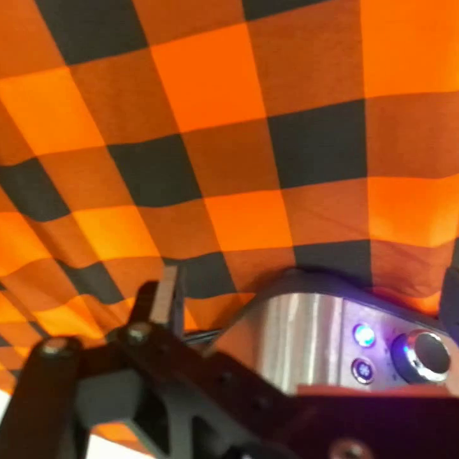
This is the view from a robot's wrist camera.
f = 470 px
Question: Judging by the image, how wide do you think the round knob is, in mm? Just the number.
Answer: 28

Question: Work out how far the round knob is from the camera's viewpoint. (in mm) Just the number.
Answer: 221

